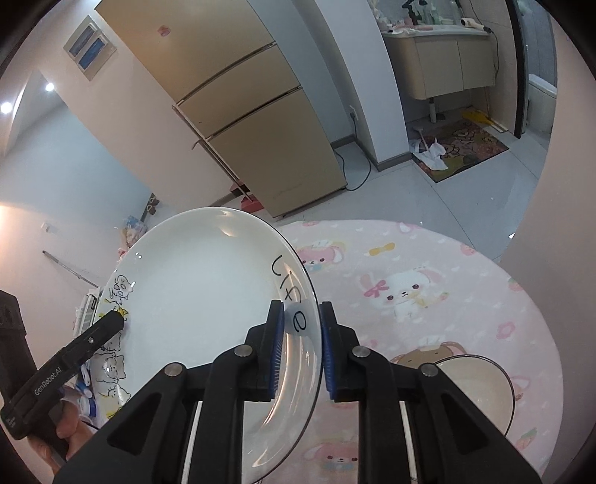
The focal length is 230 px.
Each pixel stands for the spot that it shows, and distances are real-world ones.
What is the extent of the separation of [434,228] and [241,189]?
120.7 cm

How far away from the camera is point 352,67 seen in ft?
2.647

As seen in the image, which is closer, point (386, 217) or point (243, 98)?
point (243, 98)

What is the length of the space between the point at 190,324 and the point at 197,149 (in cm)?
160.0

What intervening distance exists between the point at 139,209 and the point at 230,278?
347.4 centimetres

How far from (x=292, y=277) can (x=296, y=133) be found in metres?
1.053

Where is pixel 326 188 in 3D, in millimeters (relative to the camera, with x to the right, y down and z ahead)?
(180, -361, 1330)

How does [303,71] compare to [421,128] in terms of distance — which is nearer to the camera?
[303,71]

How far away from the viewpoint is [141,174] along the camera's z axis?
147.9cm

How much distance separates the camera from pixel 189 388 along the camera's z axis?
0.062 m

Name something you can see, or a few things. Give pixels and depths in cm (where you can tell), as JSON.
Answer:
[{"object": "round table", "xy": [428, 261], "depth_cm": 24.8}, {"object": "cream bowl", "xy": [473, 391]}]

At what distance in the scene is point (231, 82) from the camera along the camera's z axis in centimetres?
75.7

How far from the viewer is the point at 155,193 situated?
64.97 inches

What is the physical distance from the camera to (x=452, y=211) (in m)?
0.975

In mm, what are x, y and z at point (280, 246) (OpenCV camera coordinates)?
(-10, -1, 135)

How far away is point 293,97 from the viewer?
85.8cm

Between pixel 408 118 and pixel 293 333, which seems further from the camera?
pixel 408 118

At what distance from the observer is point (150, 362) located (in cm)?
14.4
